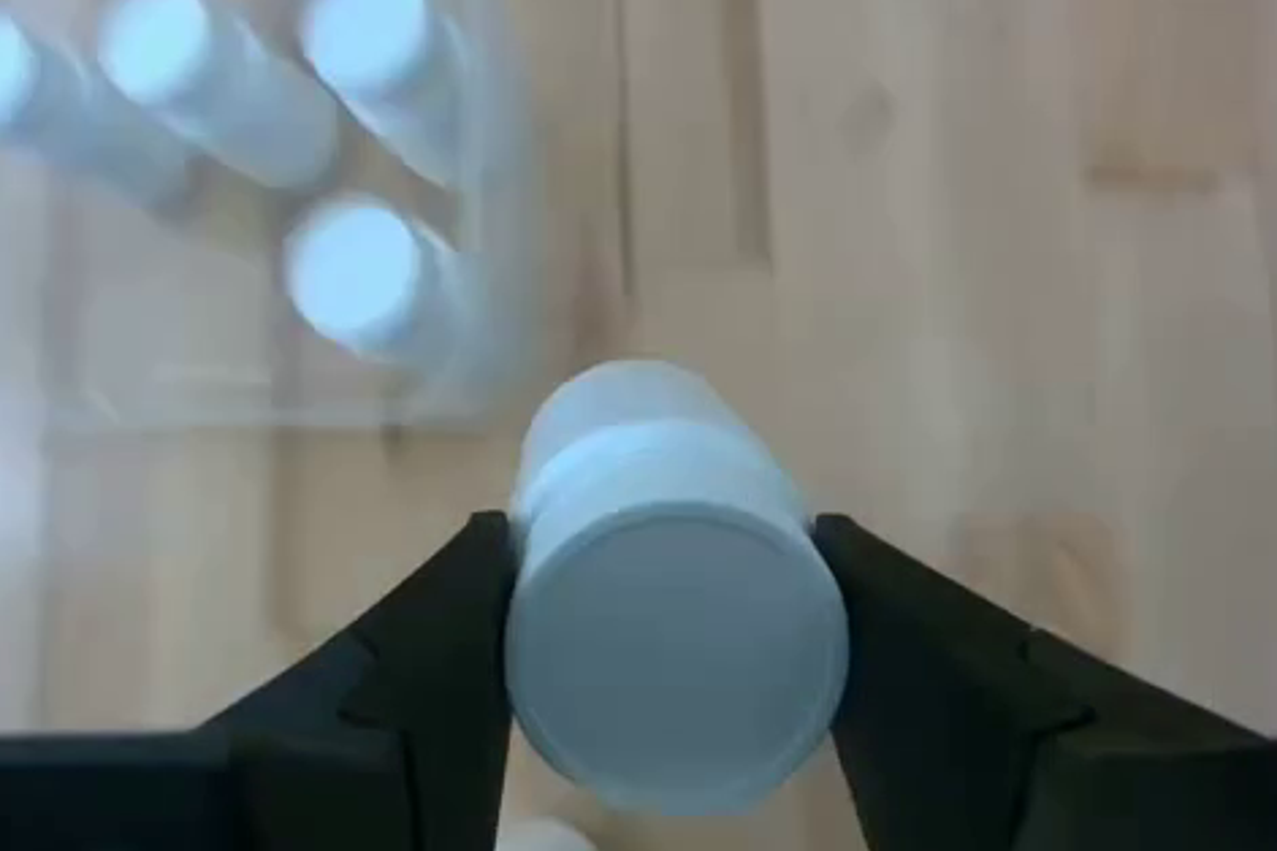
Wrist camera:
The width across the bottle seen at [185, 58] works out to 3.7cm.
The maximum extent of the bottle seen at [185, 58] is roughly 8.2cm.
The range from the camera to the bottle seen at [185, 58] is 24.1cm.
